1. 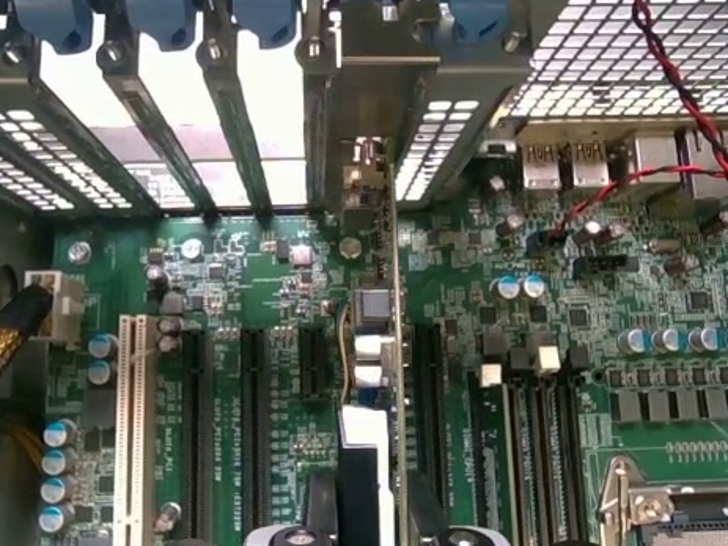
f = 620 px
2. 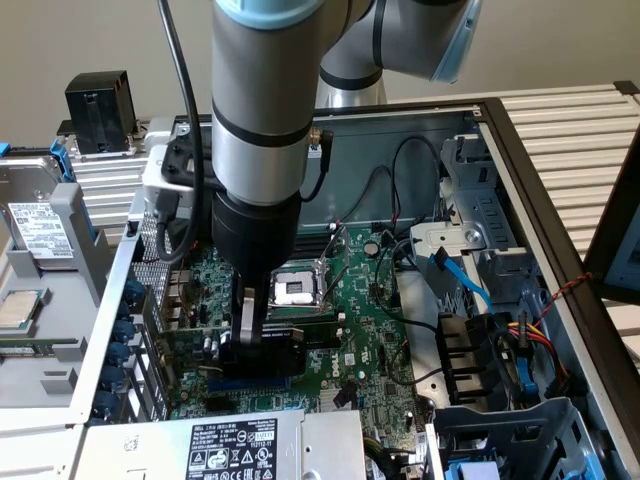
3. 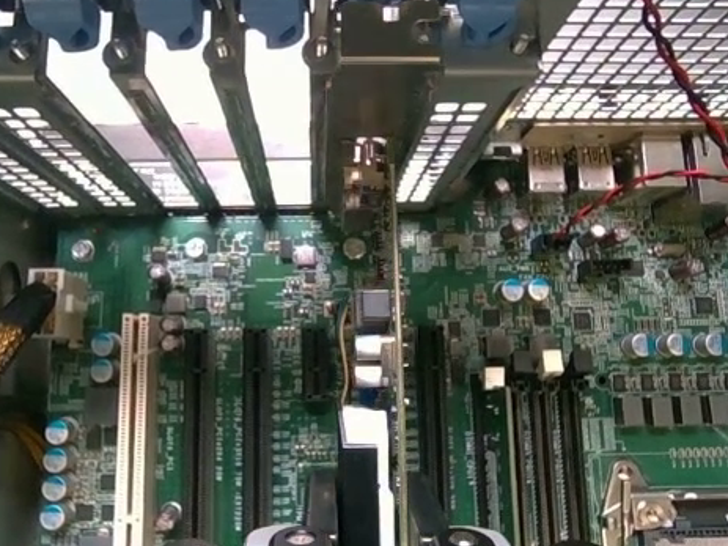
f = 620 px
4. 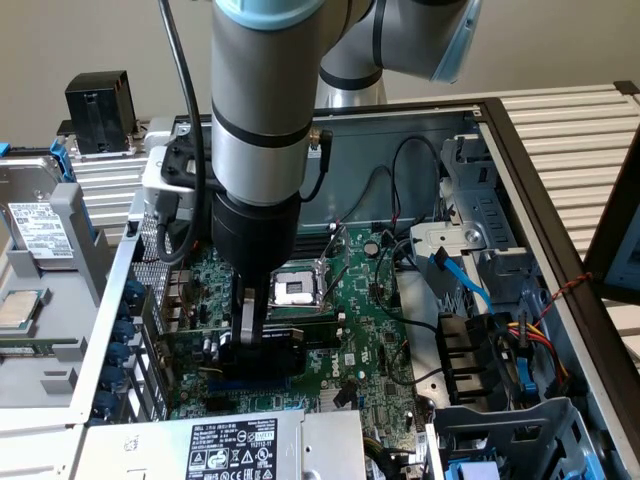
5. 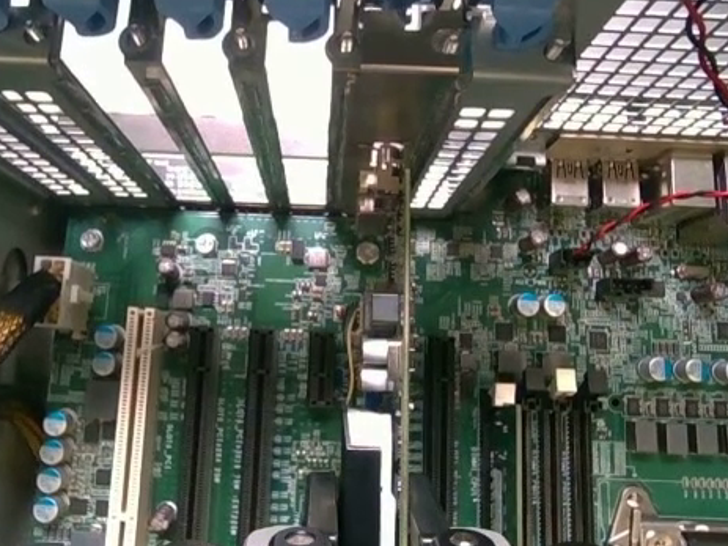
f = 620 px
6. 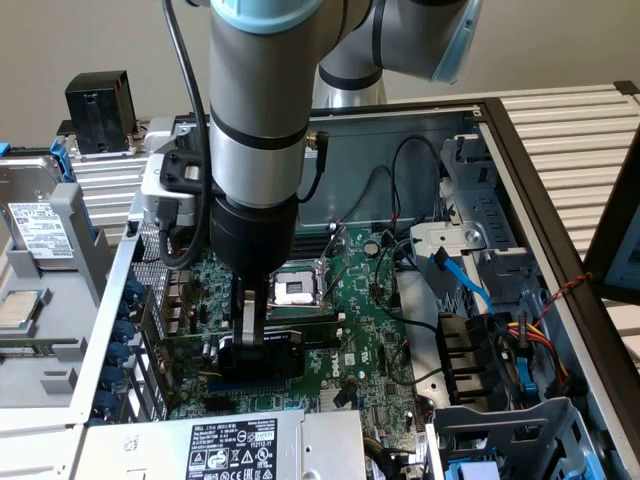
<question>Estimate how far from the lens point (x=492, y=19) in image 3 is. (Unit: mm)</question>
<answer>119 mm.</answer>
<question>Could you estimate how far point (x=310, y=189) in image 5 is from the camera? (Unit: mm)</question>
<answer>203 mm.</answer>
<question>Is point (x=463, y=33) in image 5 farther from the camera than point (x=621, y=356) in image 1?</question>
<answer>No.</answer>
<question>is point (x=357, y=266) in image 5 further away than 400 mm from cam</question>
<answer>No.</answer>
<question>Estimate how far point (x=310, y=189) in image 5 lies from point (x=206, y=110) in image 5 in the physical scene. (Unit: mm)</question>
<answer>64 mm.</answer>
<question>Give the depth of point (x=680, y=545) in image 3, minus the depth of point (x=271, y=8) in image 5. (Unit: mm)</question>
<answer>111 mm.</answer>
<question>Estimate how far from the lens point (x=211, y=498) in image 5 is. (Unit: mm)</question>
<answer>207 mm.</answer>
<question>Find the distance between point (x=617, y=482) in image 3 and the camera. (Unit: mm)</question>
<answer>222 mm.</answer>
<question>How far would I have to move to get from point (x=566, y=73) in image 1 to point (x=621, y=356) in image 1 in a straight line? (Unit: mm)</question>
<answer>109 mm.</answer>
